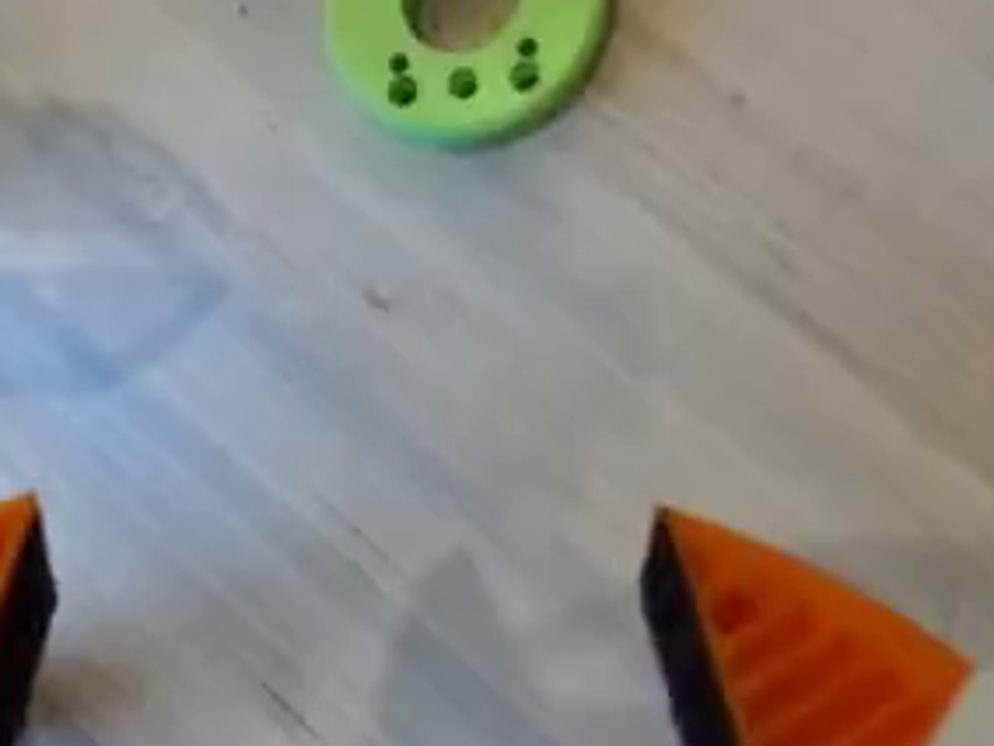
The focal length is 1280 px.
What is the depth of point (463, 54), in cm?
39.7
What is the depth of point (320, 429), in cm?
43.1
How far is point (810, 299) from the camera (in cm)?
38.8
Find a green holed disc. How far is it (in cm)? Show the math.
Position in the image: (449, 96)
Edges: (327, 15), (607, 15)
Size in the image = 607 - 327 = 280 px
Real size ≈ 8.8 cm
Distance from the camera = focal length × real size / size in the image = 1280 × 8.8 / 280 = 40.2 cm
